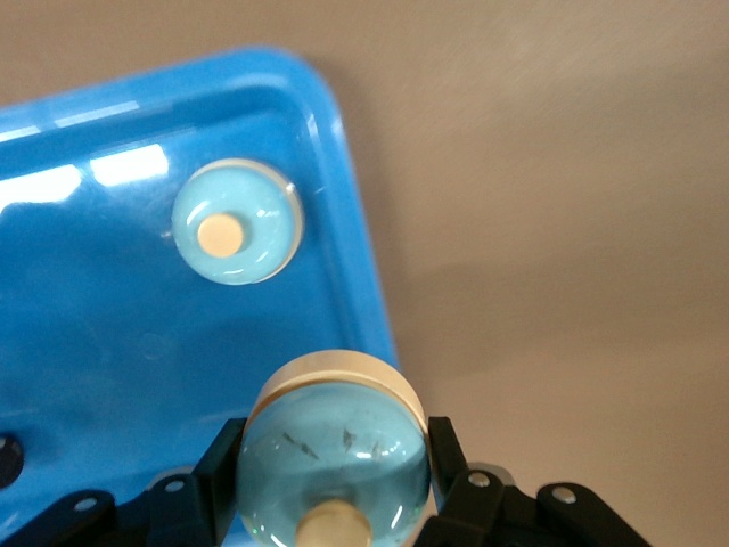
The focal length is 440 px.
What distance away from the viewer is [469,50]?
0.696 feet

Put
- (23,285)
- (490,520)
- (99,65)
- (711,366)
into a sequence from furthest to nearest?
(711,366) > (23,285) > (99,65) > (490,520)

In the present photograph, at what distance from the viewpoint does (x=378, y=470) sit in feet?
0.390

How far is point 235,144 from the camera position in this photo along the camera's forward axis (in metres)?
0.222

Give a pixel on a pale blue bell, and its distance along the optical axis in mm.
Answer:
[337,440], 118 mm

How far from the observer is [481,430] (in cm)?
27.3

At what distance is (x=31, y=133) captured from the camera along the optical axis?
0.630 ft

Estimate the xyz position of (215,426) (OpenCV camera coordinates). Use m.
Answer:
(-0.092, 0.092, 0.268)

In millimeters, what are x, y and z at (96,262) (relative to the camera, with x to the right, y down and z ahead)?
(-147, -7, 237)

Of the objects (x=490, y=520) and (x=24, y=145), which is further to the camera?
(x=24, y=145)

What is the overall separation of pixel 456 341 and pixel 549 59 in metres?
0.154

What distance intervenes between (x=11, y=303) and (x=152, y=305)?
78 mm

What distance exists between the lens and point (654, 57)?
214 mm

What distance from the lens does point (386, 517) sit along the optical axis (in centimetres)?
12.0

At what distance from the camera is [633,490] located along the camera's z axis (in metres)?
0.288

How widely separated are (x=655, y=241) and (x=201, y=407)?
0.909ft

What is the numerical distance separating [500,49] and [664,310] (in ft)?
0.566

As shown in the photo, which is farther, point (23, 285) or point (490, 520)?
point (23, 285)
